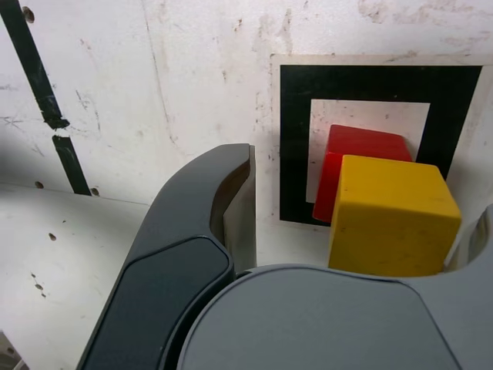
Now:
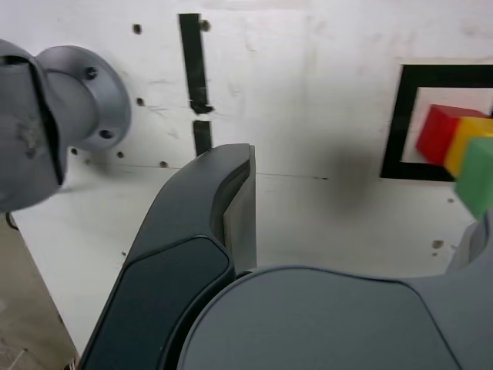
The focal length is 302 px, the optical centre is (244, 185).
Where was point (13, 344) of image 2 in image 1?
hidden
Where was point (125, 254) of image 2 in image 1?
[32, 276]
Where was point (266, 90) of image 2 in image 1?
[118, 100]
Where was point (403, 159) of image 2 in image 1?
[307, 199]
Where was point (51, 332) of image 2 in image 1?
hidden
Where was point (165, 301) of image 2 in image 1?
on the gripper
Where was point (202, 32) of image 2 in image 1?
[28, 24]
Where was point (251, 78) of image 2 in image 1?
[97, 84]
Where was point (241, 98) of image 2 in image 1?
[93, 109]
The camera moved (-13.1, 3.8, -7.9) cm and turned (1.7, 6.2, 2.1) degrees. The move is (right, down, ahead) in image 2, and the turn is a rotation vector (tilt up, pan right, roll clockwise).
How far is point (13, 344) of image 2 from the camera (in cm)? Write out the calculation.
In image 1: hidden, so can't triangulate
Depth by eye ~ 198.5 cm
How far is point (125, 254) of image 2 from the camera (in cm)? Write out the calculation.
In image 1: (32, 276)
Lens distortion: small
With the camera's turn undone = (32, 276) rotated by (-1.7, -6.2, -2.1) degrees = (-20, 304)
Shift in x = -20 - 125 = -145 px
Pixels from centre = -20 - 244 = -264 px
Depth = (focal length * move right - pixels from centre * move ahead) / shift = (302 * (-13.1) - (-264) * (-7.9)) / (-145) = (-3956.2 - 2085.6) / (-145) = -6041.8 / (-145) = 41.7 cm
